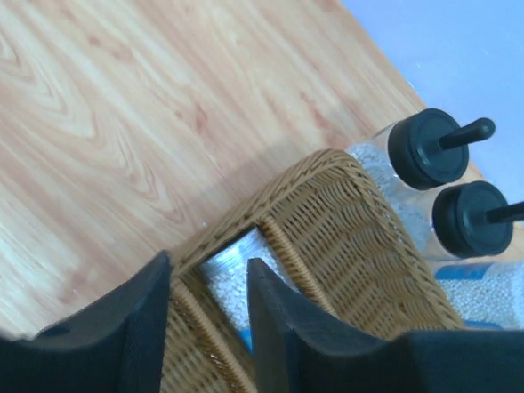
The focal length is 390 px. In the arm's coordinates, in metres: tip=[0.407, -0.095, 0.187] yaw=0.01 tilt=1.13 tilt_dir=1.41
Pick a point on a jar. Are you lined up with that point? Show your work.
Jar: pixel (513, 295)
Going straight down, the gripper lands at: (140, 284)
Error right in the picture ≈ 0.269 m
Error up in the picture ≈ -0.005 m
Picture right, in the arm's axes = (cos(yaw), sin(yaw)) = (cos(0.01), sin(0.01)) = (1.000, 0.010)
Picture up, in the arm's axes = (-sin(yaw), cos(yaw)) = (-0.010, 1.000)
Move = error right × picture right + error up × picture up = 0.269 × (1.000, 0.010) + (-0.005) × (-0.010, 1.000) = (0.269, -0.002) m
New position = tip + move = (0.407, -0.095) + (0.269, -0.002) = (0.676, -0.097) m
Distance to move = √(0.269² + (-0.002)²) = 0.269 m
Lined up (within 0.02 m)? 0.269 ≥ 0.02, so no
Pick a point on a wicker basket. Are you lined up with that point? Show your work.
Wicker basket: pixel (320, 212)
Going straight down, the gripper lands at: (140, 284)
Error right in the picture ≈ 0.166 m
Error up in the picture ≈ 0.073 m
Picture right, in the arm's axes = (cos(yaw), sin(yaw)) = (cos(0.01), sin(0.01)) = (1.000, 0.010)
Picture up, in the arm's axes = (-sin(yaw), cos(yaw)) = (-0.010, 1.000)
Move = error right × picture right + error up × picture up = 0.166 × (1.000, 0.010) + 0.073 × (-0.010, 1.000) = (0.165, 0.075) m
New position = tip + move = (0.407, -0.095) + (0.165, 0.075) = (0.572, -0.020) m
Distance to move = √(0.165² + 0.075²) = 0.181 m
Lined up (within 0.02 m)? 0.181 ≥ 0.02, so no
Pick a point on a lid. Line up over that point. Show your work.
Lid: pixel (427, 140)
Going straight down, the gripper lands at: (140, 284)
Error right in the picture ≈ 0.196 m
Error up in the picture ≈ 0.112 m
Picture right, in the arm's axes = (cos(yaw), sin(yaw)) = (cos(0.01), sin(0.01)) = (1.000, 0.010)
Picture up, in the arm's axes = (-sin(yaw), cos(yaw)) = (-0.010, 1.000)
Move = error right × picture right + error up × picture up = 0.196 × (1.000, 0.010) + 0.112 × (-0.010, 1.000) = (0.195, 0.114) m
New position = tip + move = (0.407, -0.095) + (0.195, 0.114) = (0.602, 0.019) m
Distance to move = √(0.195² + 0.114²) = 0.226 m
Already lined up (within 0.02 m)? 0.226 ≥ 0.02, so no
